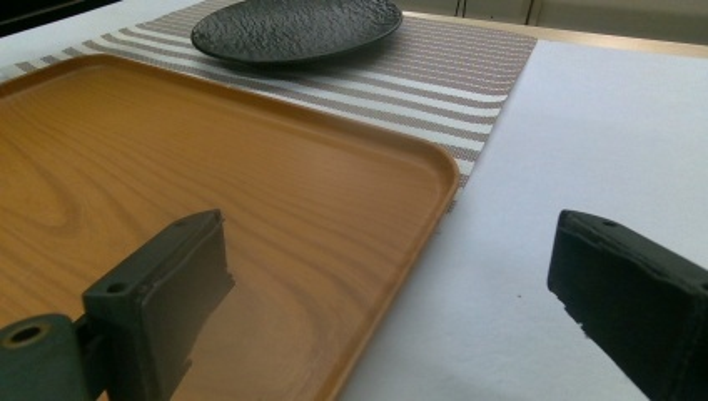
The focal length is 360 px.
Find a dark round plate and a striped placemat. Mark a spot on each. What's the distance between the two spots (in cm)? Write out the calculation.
Dark round plate: pixel (261, 30), depth ≈ 36.5 cm
Striped placemat: pixel (423, 86), depth ≈ 28.2 cm
Difference in the image plane ≈ 16.9 cm
Depth difference = 36.5 - 28.2 = 8.3 cm
Straight-line distance = sqrt(difference in the image plane^2 + depth difference^2) = sqrt(16.9^2 + 8.3^2) = 18.8 cm
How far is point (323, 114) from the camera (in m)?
0.243
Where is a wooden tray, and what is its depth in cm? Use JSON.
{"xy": [139, 146], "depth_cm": 24.0}
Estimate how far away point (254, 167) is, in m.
0.217
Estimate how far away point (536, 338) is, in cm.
13.7
